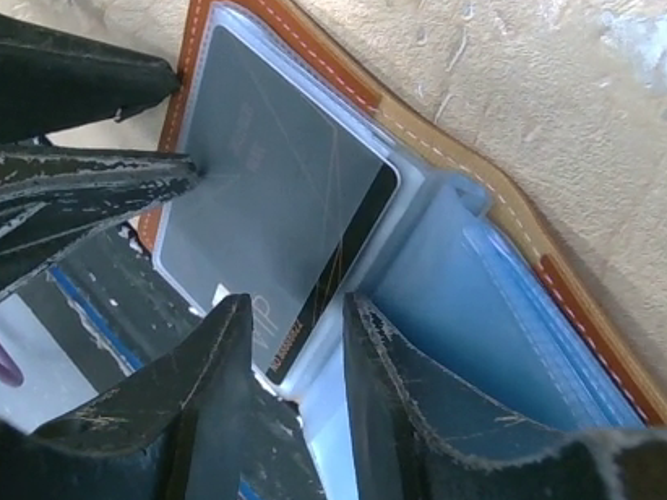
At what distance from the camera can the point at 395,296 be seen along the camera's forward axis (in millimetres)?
139

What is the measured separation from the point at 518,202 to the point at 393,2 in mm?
43

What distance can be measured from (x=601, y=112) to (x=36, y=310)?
280 mm

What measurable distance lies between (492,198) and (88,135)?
0.15 meters

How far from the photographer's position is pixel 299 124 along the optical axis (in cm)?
13.9

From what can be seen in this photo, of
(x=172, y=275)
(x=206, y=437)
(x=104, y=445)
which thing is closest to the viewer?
(x=104, y=445)

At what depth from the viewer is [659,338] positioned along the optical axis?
11.3 centimetres

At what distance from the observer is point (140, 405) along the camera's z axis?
0.08 metres

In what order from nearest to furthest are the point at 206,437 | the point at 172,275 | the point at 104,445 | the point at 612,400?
the point at 104,445 → the point at 206,437 → the point at 612,400 → the point at 172,275

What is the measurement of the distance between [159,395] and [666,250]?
0.08 metres

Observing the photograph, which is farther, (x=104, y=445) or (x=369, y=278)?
(x=369, y=278)

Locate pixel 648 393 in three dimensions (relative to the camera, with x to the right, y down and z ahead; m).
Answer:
(0.054, 0.025, 0.113)

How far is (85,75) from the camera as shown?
14.5cm

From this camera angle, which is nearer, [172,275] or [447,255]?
[447,255]

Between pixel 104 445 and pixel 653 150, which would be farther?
pixel 653 150

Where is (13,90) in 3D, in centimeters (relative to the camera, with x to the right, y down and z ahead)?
(-7.4, -3.7, 14.3)

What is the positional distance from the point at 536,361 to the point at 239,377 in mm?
57

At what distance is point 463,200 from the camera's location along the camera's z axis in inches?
4.68

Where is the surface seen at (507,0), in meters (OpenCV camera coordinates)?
(0.028, -0.041, 0.104)

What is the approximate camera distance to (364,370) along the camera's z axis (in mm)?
109

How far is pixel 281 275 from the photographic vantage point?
6.45 inches

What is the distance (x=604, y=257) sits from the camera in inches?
4.44

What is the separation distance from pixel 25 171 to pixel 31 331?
0.764 ft
